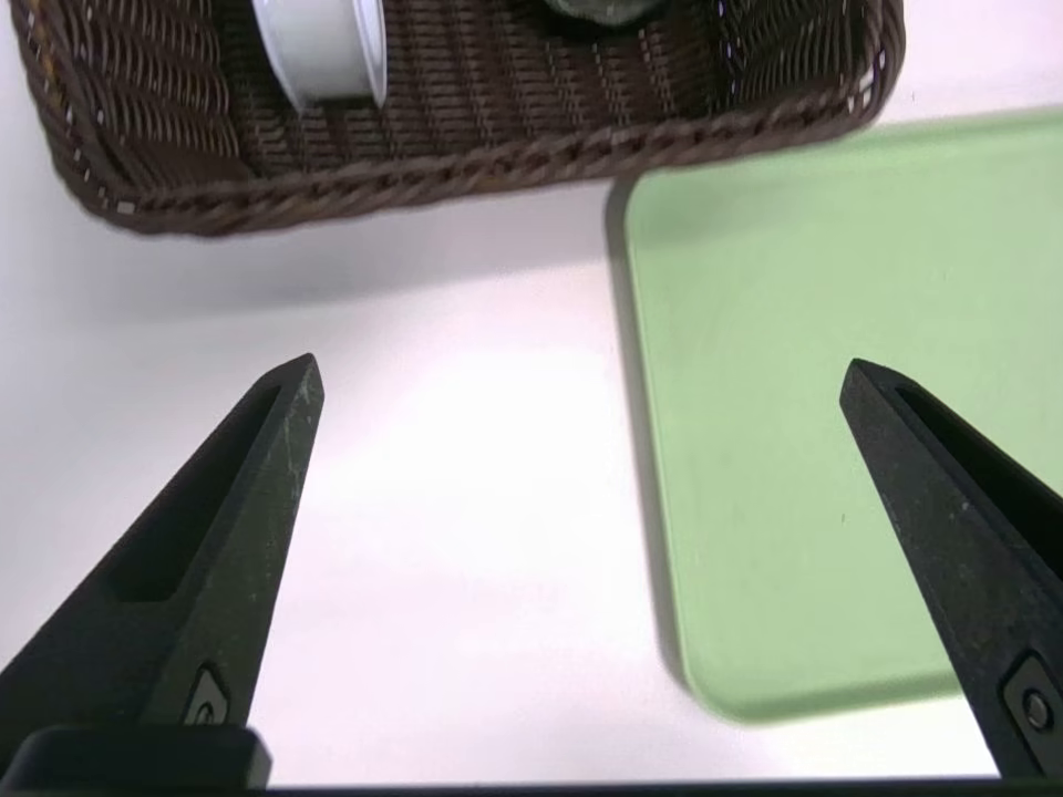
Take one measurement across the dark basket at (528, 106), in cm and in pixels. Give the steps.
Actual size ≈ 28.5 cm
Edge pixels: (41, 117), (871, 117)
Size in pixels = 871 - 41 = 830 px
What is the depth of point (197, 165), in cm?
29.2
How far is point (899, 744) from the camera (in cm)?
33.7
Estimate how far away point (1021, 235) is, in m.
0.347
